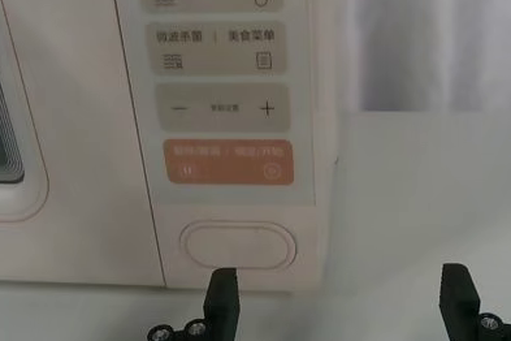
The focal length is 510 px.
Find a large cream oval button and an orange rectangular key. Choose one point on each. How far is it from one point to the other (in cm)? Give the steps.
Large cream oval button: at (239, 246), depth ≈ 24.9 cm
Orange rectangular key: at (228, 162), depth ≈ 23.1 cm
Gap in the image plane ≈ 4.3 cm
Depth gap = 24.9 − 23.1 = 1.8 cm
Straight-line distance = √(gap in the image plane² + depth gap²) = √(4.3² + 1.8²) = 4.7 cm
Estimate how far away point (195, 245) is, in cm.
25.1
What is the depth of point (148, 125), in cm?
22.7
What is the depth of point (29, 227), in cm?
25.7
